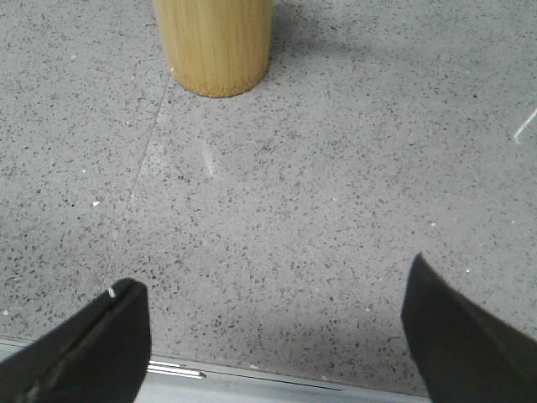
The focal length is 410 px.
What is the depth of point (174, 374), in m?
0.227
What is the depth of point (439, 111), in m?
0.314
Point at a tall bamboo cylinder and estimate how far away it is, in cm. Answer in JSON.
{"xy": [216, 39], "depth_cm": 26.5}
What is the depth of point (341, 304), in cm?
24.6
